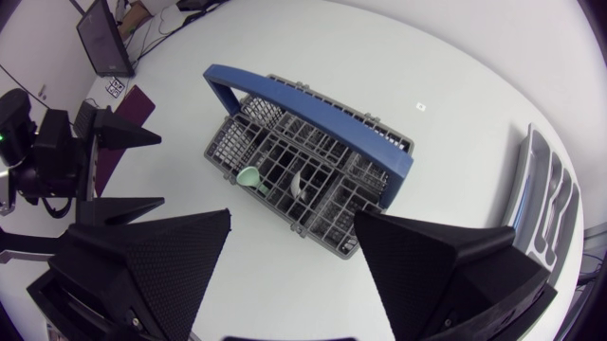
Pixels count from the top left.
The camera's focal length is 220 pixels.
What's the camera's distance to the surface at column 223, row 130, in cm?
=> 26.9 centimeters
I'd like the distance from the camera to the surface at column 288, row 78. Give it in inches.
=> 17.2 inches
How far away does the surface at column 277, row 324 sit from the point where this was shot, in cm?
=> 27.0 centimeters
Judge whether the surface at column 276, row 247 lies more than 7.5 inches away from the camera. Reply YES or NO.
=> YES
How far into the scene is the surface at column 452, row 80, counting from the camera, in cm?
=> 35.9 centimeters
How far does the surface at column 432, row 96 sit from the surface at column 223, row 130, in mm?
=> 390 millimeters
